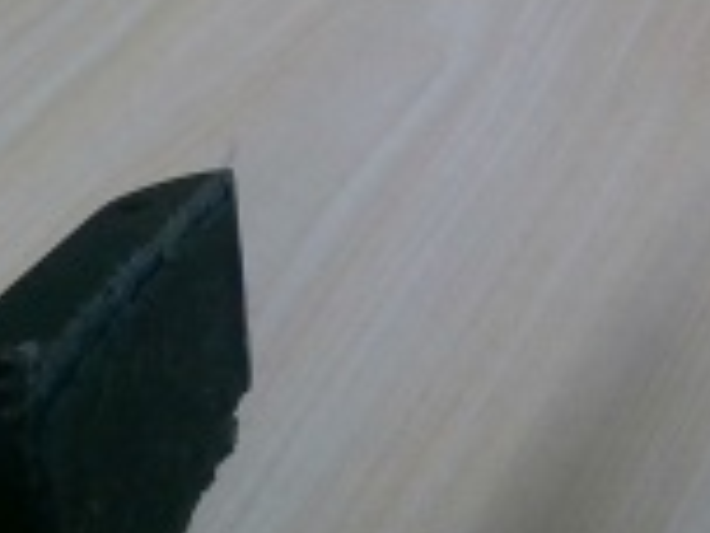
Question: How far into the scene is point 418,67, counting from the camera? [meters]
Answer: About 0.211 meters

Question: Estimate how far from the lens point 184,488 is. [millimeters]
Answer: About 90 millimeters

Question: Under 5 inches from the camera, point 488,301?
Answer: No

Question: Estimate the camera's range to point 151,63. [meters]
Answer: About 0.217 meters

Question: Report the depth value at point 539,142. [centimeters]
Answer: About 20.1 centimeters

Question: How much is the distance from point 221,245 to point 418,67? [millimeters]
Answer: About 124 millimeters

